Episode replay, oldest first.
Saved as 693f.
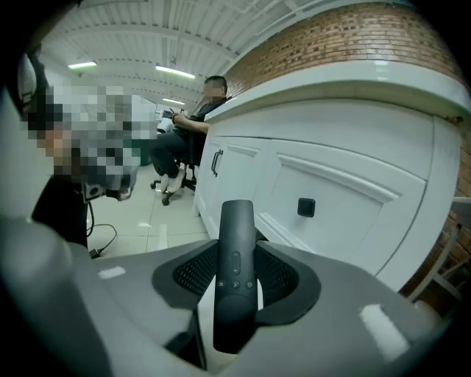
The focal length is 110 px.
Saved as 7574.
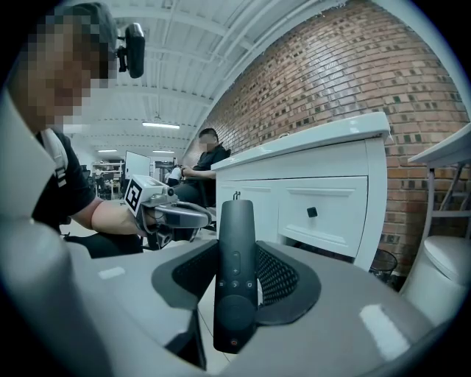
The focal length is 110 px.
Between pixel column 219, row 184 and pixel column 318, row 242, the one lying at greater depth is pixel column 219, row 184.
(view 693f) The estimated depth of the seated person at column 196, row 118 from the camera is 34 inches.
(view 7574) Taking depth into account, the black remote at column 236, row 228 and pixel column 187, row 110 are 157 inches apart.
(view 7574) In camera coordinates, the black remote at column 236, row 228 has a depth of 4 inches.
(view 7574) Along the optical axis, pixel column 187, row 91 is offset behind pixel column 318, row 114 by 61 inches.
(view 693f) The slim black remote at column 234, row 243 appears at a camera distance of 4 inches.
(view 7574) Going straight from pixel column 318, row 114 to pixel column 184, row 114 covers 149 inches.
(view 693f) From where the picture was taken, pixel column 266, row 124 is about 11 inches away.
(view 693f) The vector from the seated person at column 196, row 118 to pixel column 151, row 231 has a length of 38 inches.
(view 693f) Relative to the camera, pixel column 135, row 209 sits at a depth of 30 inches.
